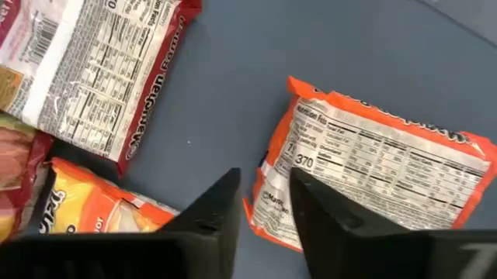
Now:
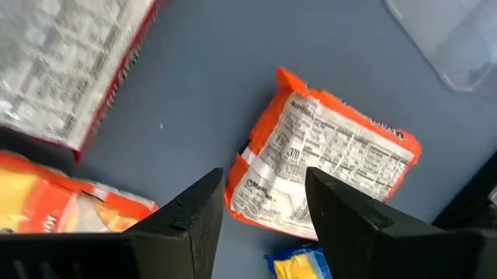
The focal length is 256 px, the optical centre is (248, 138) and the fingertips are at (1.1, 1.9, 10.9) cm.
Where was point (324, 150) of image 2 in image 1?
[347, 158]
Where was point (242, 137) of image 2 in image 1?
[262, 151]
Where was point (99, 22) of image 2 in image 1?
[127, 58]
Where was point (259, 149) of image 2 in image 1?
[274, 160]
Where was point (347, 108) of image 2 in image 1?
[367, 109]
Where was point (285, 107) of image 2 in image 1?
[293, 114]
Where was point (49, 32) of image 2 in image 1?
[95, 71]
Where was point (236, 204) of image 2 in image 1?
[255, 219]
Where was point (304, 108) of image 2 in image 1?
[308, 110]
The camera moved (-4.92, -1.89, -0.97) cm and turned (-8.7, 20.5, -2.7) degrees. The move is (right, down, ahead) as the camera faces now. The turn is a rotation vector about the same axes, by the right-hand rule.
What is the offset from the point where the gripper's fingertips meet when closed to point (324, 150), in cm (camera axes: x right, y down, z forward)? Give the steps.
In image 1: (347, 158)
Lens distortion: small
Without the rotation = (347, 158) rotated by (8.7, -20.5, 2.7) degrees = (251, 121)
Parallax in x = 251 - 324 = -73 px
Pixels from centre = 251 - 248 = 3 px
Depth = (focal length * move right - pixels from centre * move ahead) / parallax = (256 * (-4.92) - 3 * (-0.97)) / (-73) = (-1259.52 - (-2.91)) / (-73) = -1256.61 / (-73) = 17.2 cm
Right of the camera = (x - centre x) * depth / focal length = (324 - 248) * 17.2 / 256 = 5.1 cm
Down from the camera = (y - centre y) * depth / focal length = (150 - 138) * 17.2 / 256 = 0.8 cm
From the fingertips = (right, down, depth) - fingertips = (5.1, 0.8, 17.2) - (1.1, 1.9, 10.9) = (4.0, -1.1, 6.3) cm
Between the fingers? no
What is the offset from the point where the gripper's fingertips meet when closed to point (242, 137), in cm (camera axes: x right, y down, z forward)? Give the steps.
In image 1: (262, 151)
Lens distortion: small
Without the rotation = (262, 151) rotated by (8.7, -20.5, 2.7) degrees = (168, 110)
Parallax in x = 168 - 242 = -74 px
Pixels from centre = 168 - 248 = -80 px
Depth = (focal length * move right - pixels from centre * move ahead) / parallax = (256 * (-4.92) - (-80) * (-0.97)) / (-74) = (-1259.52 - 77.6) / (-74) = -1337.12 / (-74) = 18.1 cm
Right of the camera = (x - centre x) * depth / focal length = (242 - 248) * 18.1 / 256 = -0.4 cm
Down from the camera = (y - centre y) * depth / focal length = (137 - 138) * 18.1 / 256 = -0.1 cm
From the fingertips = (right, down, depth) - fingertips = (-0.4, -0.1, 18.1) - (1.1, 1.9, 10.9) = (-1.5, -2.0, 7.2) cm
Between the fingers? no
